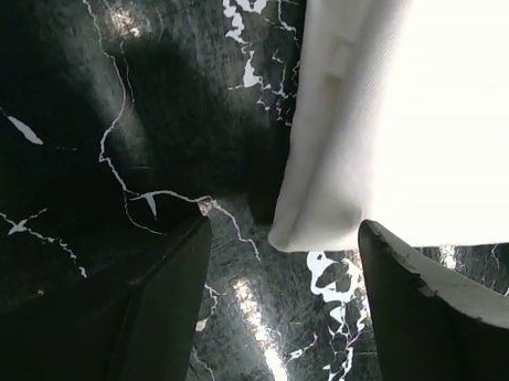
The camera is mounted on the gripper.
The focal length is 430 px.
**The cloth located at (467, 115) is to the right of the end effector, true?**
Yes

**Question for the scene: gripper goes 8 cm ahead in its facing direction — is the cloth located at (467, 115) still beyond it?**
No

